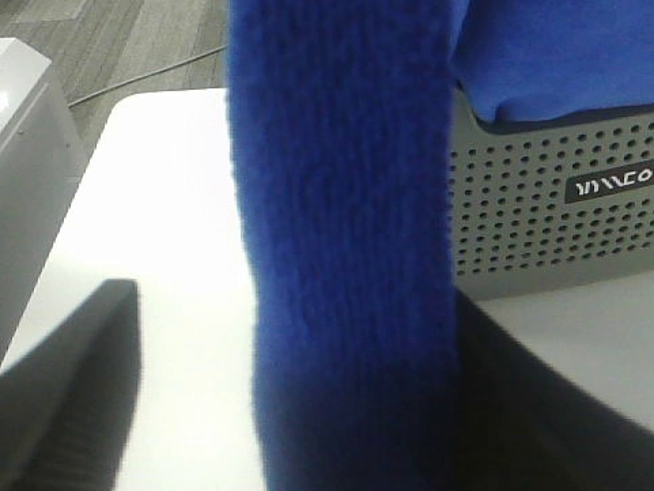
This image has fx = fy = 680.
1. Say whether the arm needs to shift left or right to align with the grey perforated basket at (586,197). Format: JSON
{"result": "right"}
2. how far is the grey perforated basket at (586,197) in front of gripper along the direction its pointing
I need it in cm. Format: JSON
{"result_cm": 26.4}
